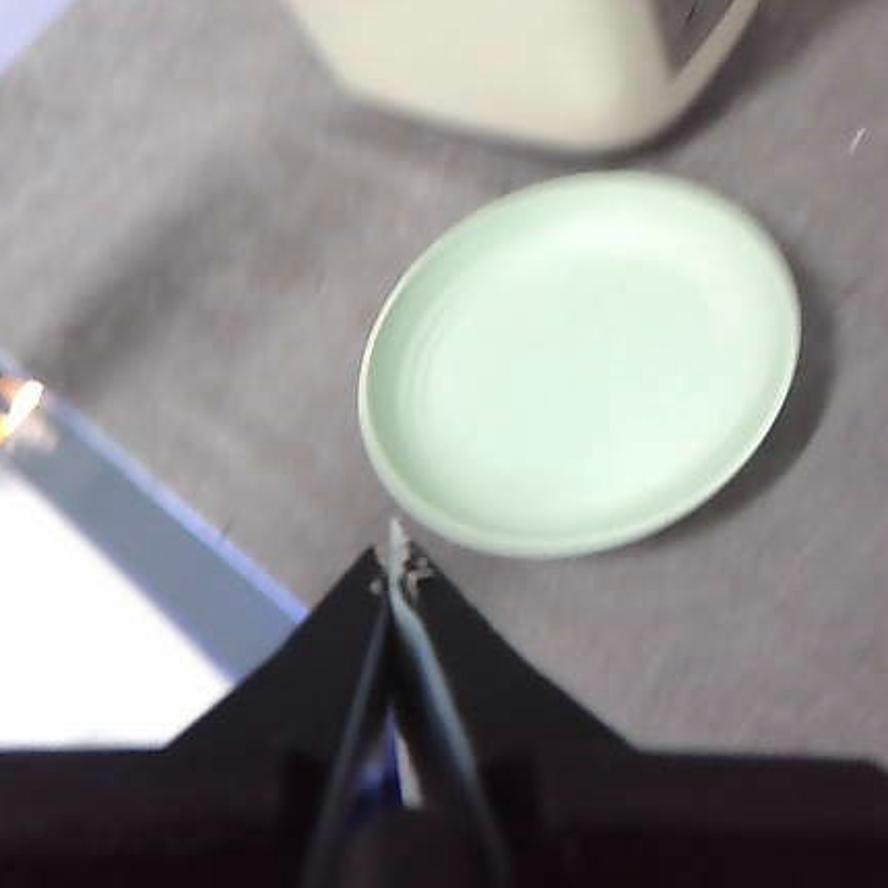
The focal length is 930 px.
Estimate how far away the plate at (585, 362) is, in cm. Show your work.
Actual span ≈ 20.0 cm
Edges: (373, 467), (785, 261)
Span in pixels = sqrt((785 - 373)^2 + (467 - 261)^2) = 461 px
Depth = focal length * actual span / span in pixels = 930 * 20.0 / 461 = 40.3 cm
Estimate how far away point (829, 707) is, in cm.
32.8
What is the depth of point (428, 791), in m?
0.097
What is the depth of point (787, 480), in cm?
37.2
